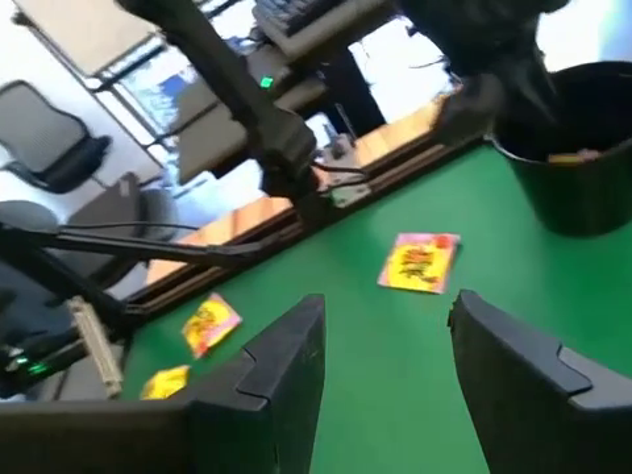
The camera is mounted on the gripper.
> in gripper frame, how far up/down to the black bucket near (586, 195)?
4.0 centimeters down
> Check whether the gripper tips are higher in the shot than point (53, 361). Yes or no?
yes
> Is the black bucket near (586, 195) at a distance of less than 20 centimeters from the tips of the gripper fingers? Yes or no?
no
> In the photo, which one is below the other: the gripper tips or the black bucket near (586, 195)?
the gripper tips
